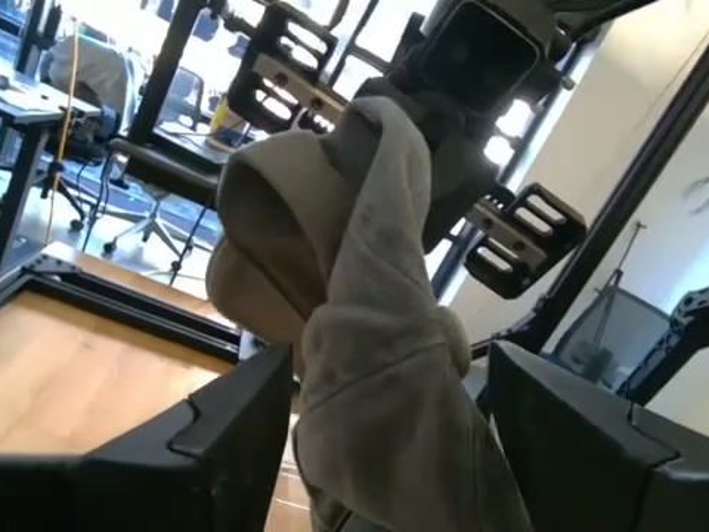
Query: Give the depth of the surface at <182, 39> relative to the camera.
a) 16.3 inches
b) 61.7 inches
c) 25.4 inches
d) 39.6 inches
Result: d) 39.6 inches
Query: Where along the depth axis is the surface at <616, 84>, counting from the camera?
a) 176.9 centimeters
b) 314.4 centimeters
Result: b) 314.4 centimeters
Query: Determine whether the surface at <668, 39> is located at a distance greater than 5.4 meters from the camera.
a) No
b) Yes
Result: a) No
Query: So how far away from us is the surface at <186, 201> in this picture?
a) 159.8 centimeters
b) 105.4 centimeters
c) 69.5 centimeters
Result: b) 105.4 centimeters
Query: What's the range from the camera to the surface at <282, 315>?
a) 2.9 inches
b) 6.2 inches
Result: b) 6.2 inches
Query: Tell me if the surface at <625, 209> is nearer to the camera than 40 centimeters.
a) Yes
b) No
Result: b) No
